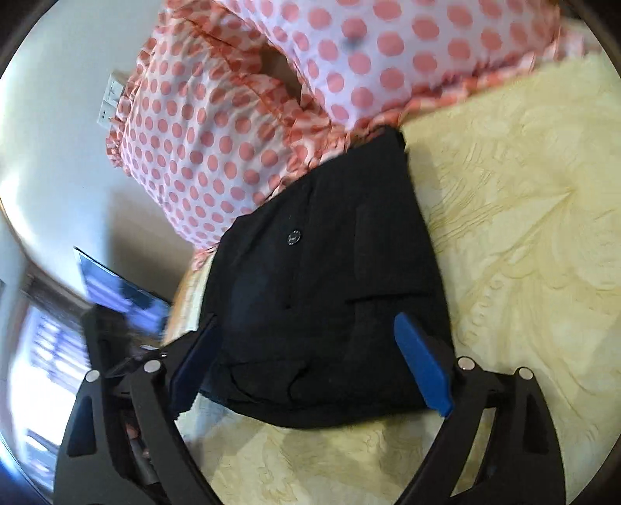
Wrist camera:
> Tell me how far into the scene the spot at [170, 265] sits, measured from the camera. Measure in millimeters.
Approx. 947 mm.
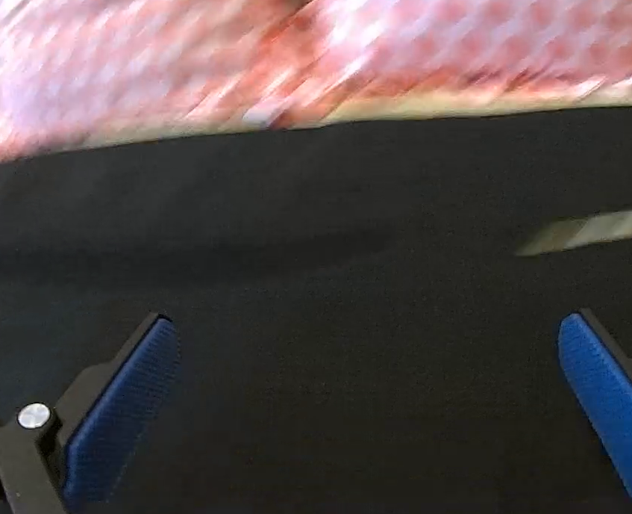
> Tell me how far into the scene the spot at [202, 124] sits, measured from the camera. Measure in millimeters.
Approx. 465 mm.
